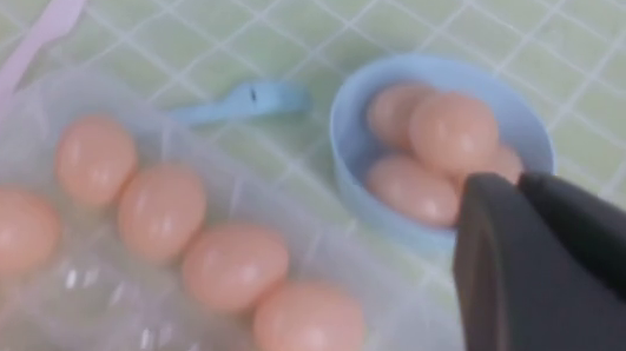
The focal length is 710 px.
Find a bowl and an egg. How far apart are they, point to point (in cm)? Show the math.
Bowl: at (357, 148), depth ≈ 40.7 cm
Egg: at (237, 260), depth ≈ 33.9 cm
Gap in the image plane ≈ 8.3 cm
Depth gap = 40.7 − 33.9 = 6.8 cm
Distance = √(gap in the image plane² + depth gap²) = √(8.3² + 6.8²) = 10.7 cm
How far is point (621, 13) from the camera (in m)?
0.52
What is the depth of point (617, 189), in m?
0.42
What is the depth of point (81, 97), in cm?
40.0
